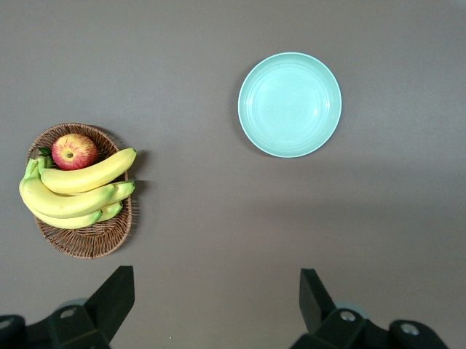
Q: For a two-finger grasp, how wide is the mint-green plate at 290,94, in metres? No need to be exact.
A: 0.20 metres.
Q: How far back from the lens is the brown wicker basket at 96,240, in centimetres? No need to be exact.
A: 60 centimetres.
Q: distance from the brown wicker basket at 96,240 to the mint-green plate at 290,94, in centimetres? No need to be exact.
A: 50 centimetres.
